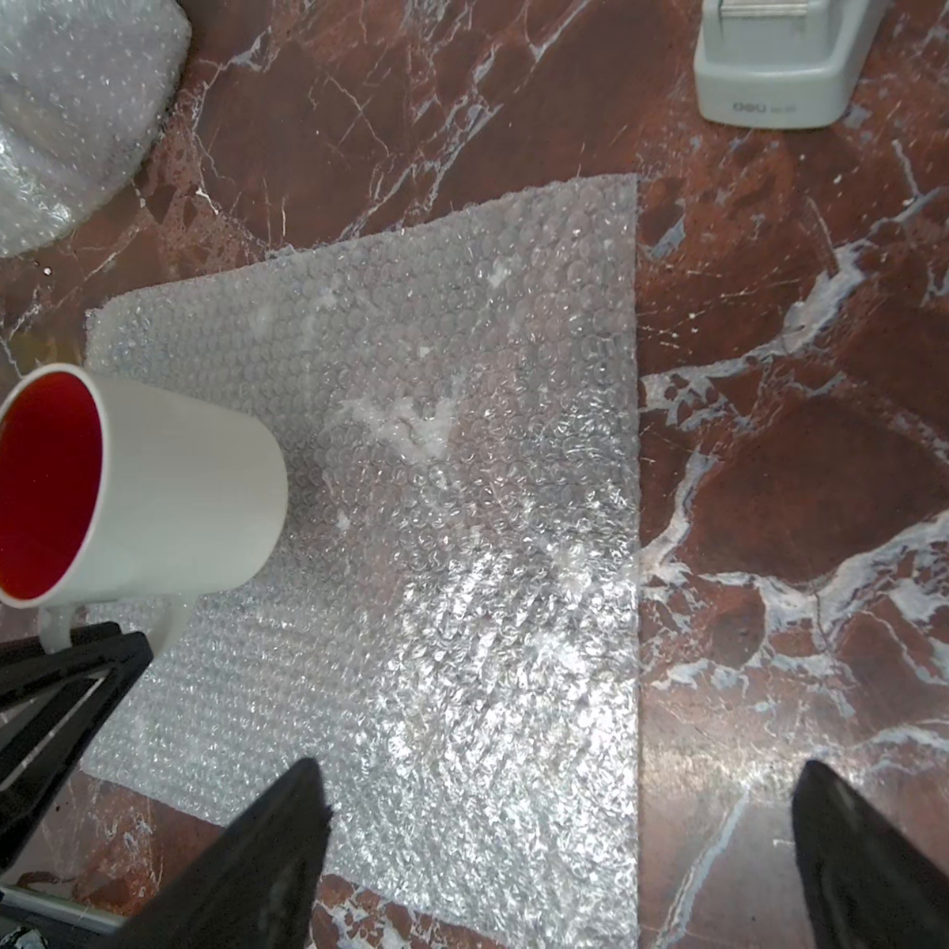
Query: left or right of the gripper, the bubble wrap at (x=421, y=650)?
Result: Left.
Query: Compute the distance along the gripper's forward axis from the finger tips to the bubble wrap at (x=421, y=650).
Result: 0.131 metres.
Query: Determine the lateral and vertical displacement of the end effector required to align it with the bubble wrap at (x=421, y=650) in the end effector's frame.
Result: Left by 0.065 metres, down by 0.095 metres.
